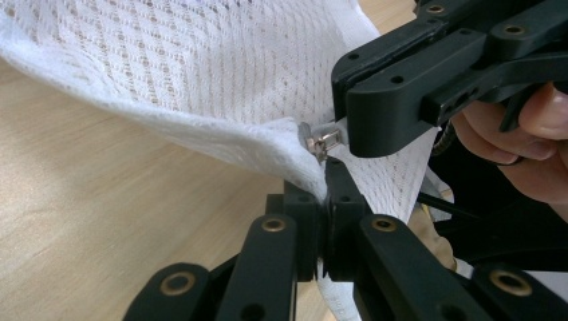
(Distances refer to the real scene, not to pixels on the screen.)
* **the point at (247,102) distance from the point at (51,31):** 0.080 metres
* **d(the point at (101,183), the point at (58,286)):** 0.035 metres
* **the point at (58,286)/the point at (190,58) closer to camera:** The point at (58,286)
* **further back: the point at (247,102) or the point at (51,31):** The point at (247,102)
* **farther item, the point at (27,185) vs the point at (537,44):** The point at (27,185)
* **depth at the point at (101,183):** 0.106 metres
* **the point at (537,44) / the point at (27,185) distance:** 0.150 metres
